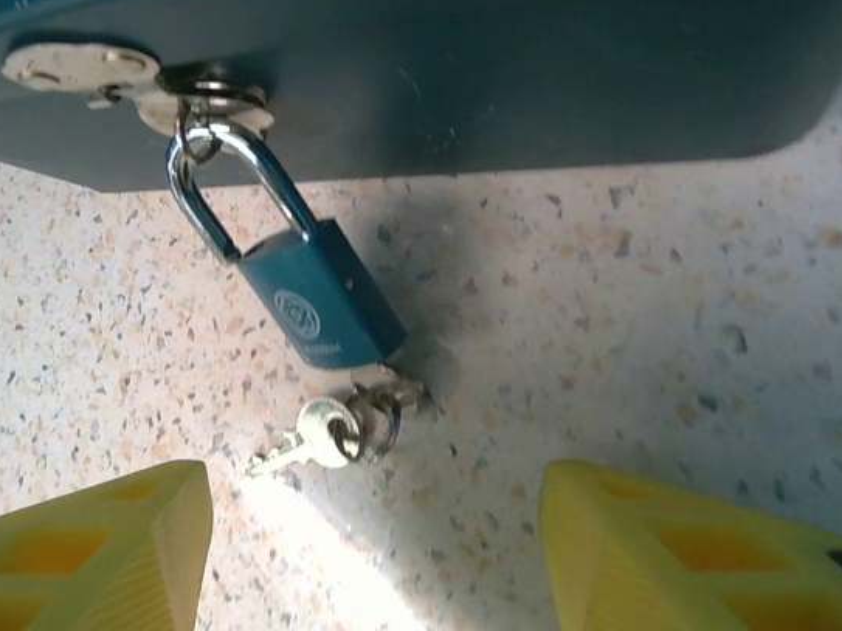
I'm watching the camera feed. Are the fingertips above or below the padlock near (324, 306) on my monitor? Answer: Below
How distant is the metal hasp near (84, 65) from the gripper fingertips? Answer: 71 mm
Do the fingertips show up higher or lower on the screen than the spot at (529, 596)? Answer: Higher
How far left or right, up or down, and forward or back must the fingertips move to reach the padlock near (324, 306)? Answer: Left by 8 mm, then up by 24 mm, then forward by 15 mm
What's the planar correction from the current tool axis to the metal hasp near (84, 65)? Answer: Left by 35 mm, then up by 62 mm
